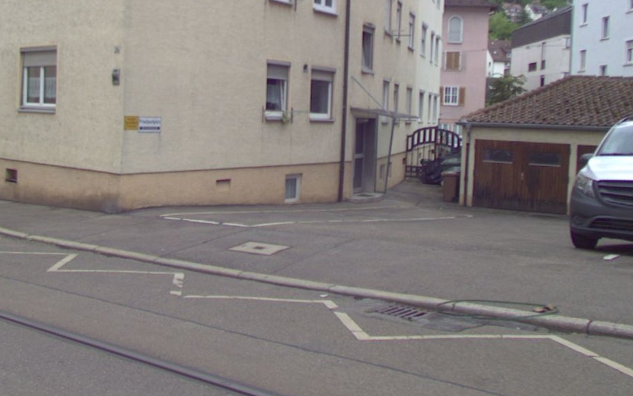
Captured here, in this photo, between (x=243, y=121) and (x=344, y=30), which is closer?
(x=243, y=121)

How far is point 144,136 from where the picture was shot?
13.0 m

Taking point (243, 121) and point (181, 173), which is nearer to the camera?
point (181, 173)

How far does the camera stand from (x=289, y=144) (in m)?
17.0

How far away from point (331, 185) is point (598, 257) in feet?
35.7

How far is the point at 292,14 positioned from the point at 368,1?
148 inches

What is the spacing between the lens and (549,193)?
2065cm

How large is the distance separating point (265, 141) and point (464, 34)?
44.4 metres

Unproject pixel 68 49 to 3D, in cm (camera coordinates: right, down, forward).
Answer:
(-509, -295, 1336)

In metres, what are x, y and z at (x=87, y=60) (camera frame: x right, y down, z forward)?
(-4.56, -2.63, 13.02)

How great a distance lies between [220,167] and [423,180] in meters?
13.4

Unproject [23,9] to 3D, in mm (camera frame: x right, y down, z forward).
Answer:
(-6460, -4015, 14184)

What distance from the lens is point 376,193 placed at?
21231 millimetres

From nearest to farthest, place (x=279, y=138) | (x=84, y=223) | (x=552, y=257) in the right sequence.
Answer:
(x=552, y=257), (x=84, y=223), (x=279, y=138)

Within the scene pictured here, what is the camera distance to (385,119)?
22.9 meters

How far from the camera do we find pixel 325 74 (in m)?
18.1

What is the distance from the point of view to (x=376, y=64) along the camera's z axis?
20579 mm

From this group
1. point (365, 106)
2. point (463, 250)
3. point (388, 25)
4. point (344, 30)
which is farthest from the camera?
point (388, 25)

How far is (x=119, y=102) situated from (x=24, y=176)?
367 centimetres

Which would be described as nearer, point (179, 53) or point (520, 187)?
point (179, 53)

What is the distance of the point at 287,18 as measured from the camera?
647 inches

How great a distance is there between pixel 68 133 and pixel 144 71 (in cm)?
218

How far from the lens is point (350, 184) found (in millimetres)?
19594
